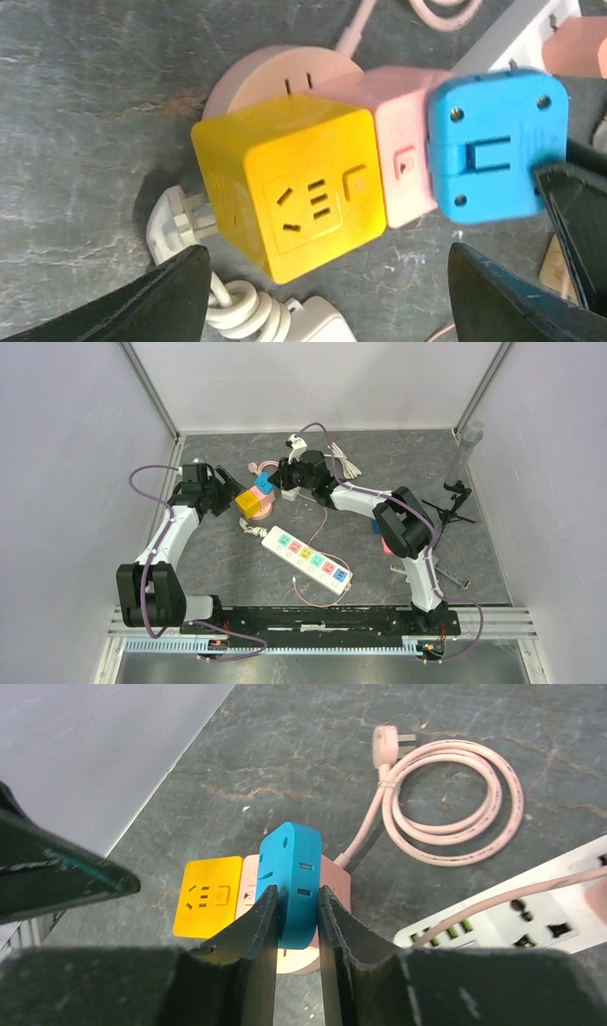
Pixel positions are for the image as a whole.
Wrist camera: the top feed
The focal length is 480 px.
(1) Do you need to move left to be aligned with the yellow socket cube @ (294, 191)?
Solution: yes
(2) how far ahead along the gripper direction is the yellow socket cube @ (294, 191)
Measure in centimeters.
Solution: Along the gripper's pointing direction, the yellow socket cube @ (294, 191) lies ahead of the fingertips by 4 centimeters.
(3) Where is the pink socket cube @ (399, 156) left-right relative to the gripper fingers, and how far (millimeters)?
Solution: The lateral offset of the pink socket cube @ (399, 156) from the gripper fingertips is 31 millimeters right.
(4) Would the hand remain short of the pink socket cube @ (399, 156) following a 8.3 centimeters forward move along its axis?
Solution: no
